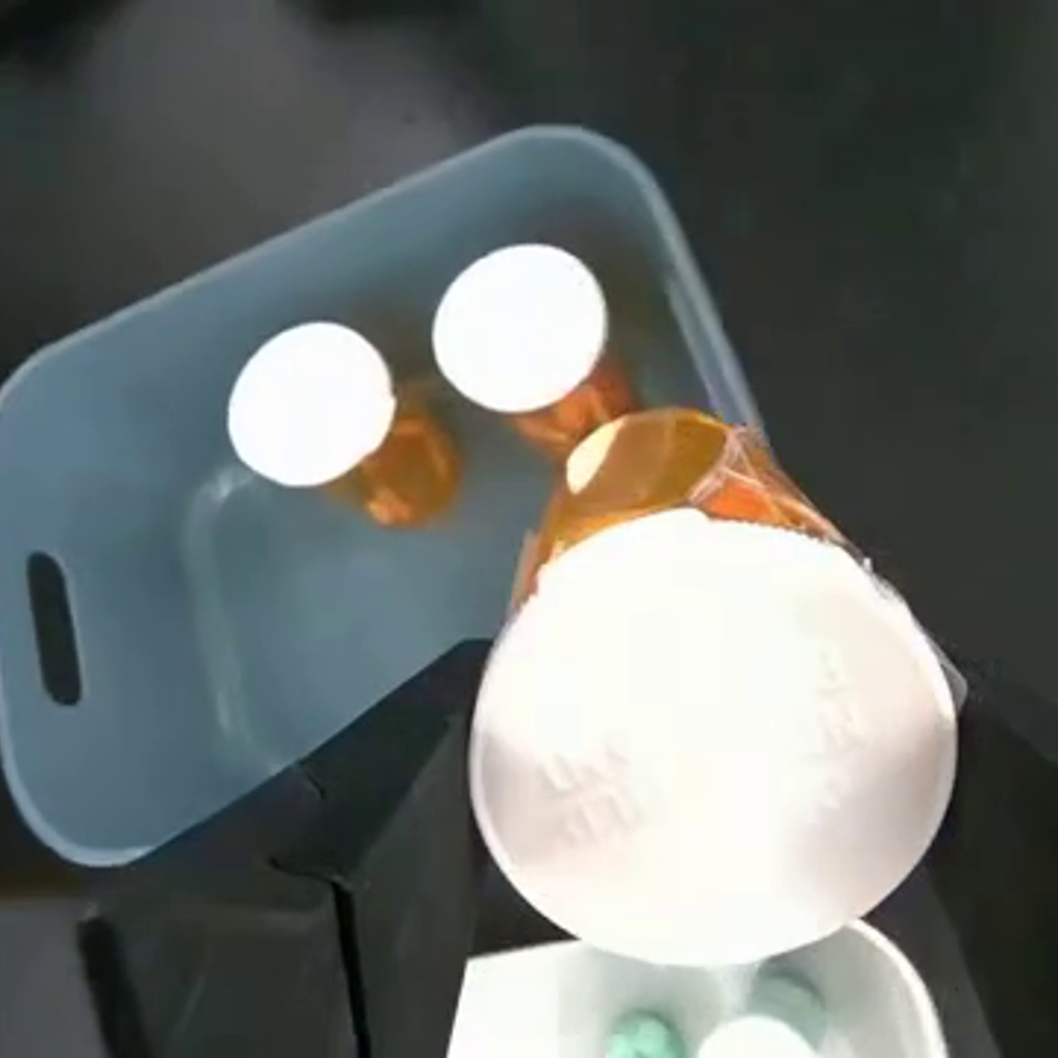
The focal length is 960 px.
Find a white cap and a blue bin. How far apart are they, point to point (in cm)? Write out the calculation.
White cap: pixel (521, 321), depth: about 24.4 cm
Blue bin: pixel (239, 612), depth: about 31.6 cm
Gap in the image plane: about 13.0 cm
Depth gap = 31.6 - 24.4 = 7.2 cm
Distance = sqrt(gap in the image plane^2 + depth gap^2) = sqrt(13.0^2 + 7.2^2) = 14.9 cm
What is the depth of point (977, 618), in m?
0.265
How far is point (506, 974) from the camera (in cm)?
26.9
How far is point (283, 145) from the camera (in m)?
0.365
